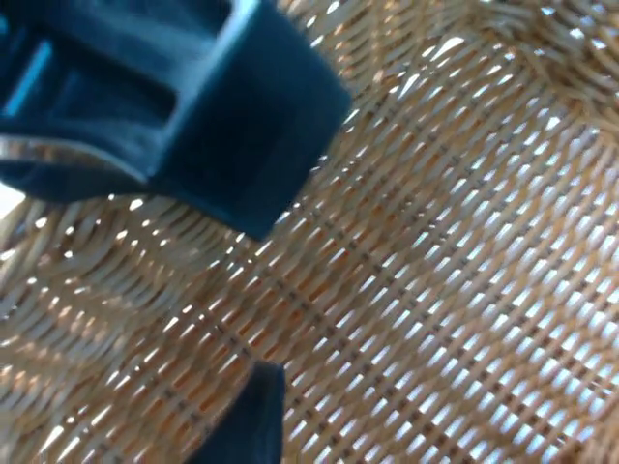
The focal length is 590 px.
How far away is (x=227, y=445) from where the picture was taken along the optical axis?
0.084 meters

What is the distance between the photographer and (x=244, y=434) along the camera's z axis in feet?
0.287
